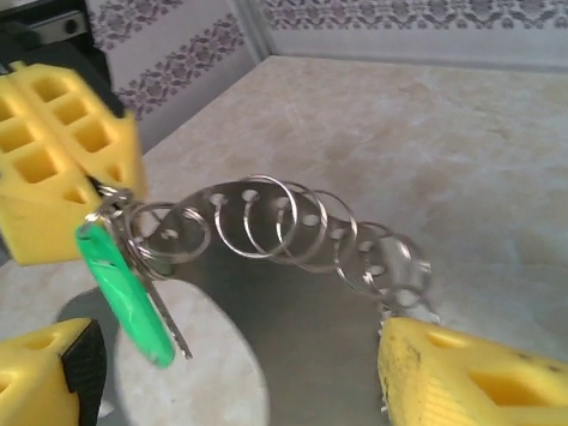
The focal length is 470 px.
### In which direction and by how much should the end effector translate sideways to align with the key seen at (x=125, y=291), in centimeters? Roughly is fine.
3 centimeters left

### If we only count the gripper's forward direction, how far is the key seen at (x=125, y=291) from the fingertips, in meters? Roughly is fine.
0.03 meters

